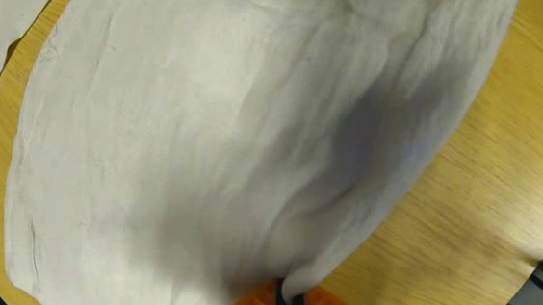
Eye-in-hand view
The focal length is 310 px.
> Distance of the wooden table at [505, 171] from the lens? No need to be exact.
11 centimetres.
> From the viewpoint of this shot, is the spot at [240, 263] under 24 centimetres away?
Yes.
> Depth reading at the spot at [124, 242]? No need to be exact.
15 centimetres.
